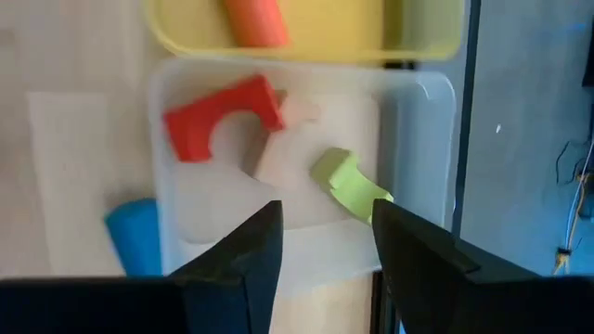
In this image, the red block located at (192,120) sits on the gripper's left.
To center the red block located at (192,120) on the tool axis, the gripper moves 7 cm left and 2 cm up.
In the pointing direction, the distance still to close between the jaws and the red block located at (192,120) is 7 cm.
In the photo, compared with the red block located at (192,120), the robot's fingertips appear lower.
